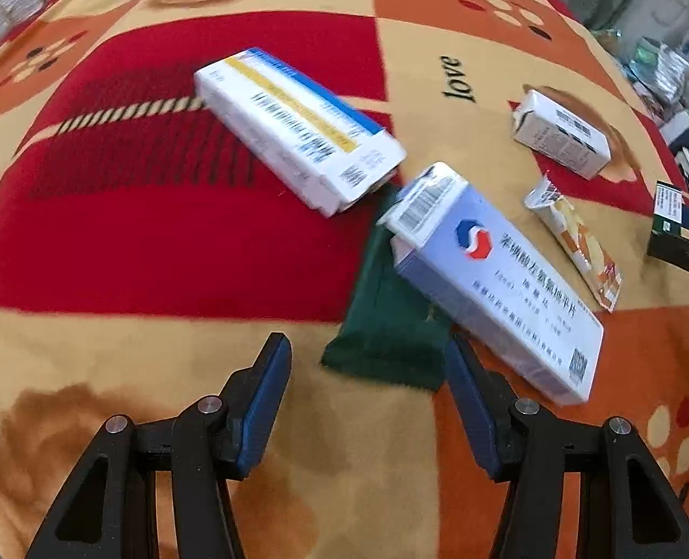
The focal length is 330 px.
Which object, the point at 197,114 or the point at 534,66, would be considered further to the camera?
the point at 534,66

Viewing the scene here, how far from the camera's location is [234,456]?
0.067 metres

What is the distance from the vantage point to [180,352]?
0.124 m

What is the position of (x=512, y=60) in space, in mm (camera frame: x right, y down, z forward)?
(153, -203, 232)

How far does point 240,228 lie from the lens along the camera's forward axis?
14.6 cm

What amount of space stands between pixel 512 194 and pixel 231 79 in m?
0.174

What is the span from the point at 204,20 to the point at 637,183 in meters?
0.410

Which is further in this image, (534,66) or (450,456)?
(534,66)

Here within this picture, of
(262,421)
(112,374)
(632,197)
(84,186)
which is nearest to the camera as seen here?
(262,421)

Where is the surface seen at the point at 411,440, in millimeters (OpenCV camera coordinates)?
(27, 67, 125)

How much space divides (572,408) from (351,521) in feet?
0.403

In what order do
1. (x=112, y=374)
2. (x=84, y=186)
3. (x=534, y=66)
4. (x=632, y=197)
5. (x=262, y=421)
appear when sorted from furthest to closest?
(x=534, y=66) → (x=632, y=197) → (x=84, y=186) → (x=112, y=374) → (x=262, y=421)

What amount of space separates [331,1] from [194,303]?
0.282m

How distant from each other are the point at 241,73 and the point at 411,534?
0.789 feet

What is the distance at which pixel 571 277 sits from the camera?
16.1 centimetres

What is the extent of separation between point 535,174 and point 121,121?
0.270 meters

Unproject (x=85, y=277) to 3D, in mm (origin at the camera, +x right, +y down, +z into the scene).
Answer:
(-126, 1, 127)

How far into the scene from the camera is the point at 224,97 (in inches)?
5.81

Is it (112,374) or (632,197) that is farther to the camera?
(632,197)

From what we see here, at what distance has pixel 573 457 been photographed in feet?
0.198

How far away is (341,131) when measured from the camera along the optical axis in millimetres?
145

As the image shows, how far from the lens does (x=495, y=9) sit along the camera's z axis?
0.905 feet

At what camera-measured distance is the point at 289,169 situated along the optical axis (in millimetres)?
147
